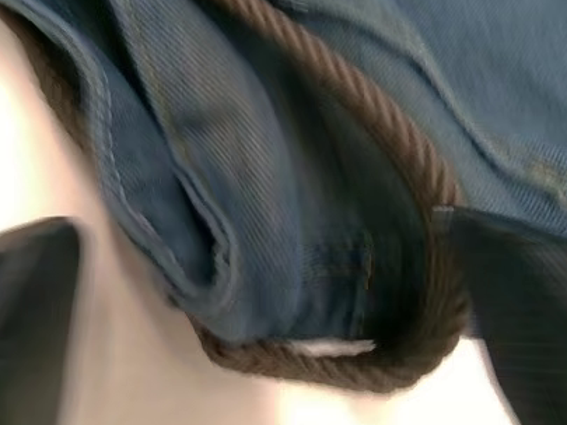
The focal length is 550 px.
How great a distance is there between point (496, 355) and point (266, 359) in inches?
2.53

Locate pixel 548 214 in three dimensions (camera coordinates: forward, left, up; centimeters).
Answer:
(16.5, -7.6, 0.0)

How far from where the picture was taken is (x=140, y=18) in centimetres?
11.1

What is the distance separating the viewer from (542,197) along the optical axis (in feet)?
0.54

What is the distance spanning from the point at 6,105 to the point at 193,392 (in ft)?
0.30

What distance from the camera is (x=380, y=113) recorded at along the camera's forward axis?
0.396 feet

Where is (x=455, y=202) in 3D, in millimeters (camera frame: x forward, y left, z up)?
(121, -36, 2)

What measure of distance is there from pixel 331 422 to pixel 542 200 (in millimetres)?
87

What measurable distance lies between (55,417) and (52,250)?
0.02 meters

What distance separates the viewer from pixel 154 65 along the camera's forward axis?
0.368 feet

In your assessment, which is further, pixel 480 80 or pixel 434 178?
pixel 480 80

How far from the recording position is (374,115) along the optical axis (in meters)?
0.12

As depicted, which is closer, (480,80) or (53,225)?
(53,225)

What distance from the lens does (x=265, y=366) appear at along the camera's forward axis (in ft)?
0.45

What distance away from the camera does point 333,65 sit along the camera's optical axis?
0.12 meters

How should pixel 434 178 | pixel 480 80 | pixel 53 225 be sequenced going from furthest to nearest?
pixel 480 80 → pixel 434 178 → pixel 53 225

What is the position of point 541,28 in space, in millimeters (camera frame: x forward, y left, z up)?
(172, -79, 57)

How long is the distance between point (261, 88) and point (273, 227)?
0.03 m

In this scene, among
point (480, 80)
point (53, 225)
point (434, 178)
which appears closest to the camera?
point (53, 225)

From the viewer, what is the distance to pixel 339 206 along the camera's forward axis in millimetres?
138

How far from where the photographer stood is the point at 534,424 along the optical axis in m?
0.08

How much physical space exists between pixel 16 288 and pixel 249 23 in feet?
0.25
